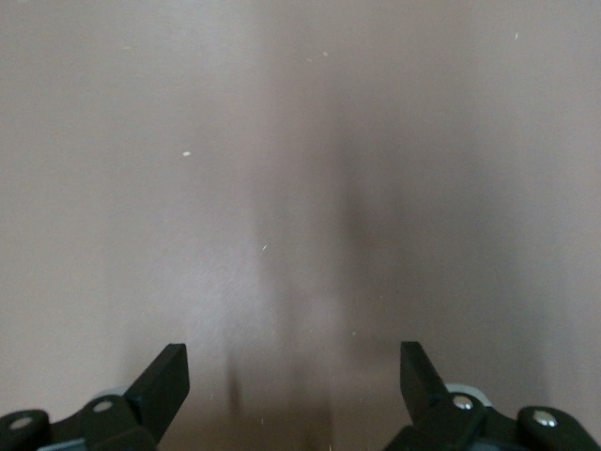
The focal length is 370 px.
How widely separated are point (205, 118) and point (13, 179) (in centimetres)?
16.8

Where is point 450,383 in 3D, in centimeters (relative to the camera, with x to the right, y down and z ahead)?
(11.5, 12.1, 28.3)

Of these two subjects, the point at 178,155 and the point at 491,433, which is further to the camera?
the point at 178,155

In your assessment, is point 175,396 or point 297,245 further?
point 297,245

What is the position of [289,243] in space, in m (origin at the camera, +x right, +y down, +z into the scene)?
(-0.011, 0.011, 0.295)

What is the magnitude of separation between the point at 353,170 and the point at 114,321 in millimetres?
232

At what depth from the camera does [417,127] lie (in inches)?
11.27

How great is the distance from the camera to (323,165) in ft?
0.95

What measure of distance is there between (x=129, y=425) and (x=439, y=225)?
243mm

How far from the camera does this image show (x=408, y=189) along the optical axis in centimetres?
28.1

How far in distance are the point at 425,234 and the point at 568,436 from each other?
19.8 cm

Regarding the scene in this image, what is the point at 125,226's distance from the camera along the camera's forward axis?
0.992ft

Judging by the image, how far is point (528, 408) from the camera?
0.10 m

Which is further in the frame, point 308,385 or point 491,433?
point 308,385

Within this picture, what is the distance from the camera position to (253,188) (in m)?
0.30

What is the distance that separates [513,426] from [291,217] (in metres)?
0.22

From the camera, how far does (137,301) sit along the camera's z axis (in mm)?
301

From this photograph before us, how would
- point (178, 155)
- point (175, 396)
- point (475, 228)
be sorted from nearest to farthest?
point (175, 396) < point (475, 228) < point (178, 155)

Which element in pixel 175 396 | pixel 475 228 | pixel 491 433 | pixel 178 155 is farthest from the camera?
pixel 178 155

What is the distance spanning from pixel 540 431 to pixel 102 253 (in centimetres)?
30.7

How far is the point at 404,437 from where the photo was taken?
0.280ft

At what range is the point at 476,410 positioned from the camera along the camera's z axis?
101 millimetres

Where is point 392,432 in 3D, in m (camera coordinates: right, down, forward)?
(0.073, 0.167, 0.298)
